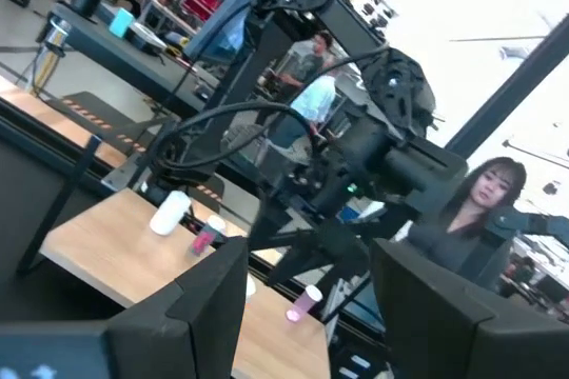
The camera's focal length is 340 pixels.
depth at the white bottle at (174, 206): 481 millimeters
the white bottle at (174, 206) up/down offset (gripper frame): down 128 millimeters
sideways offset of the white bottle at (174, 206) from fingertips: left 159 millimeters
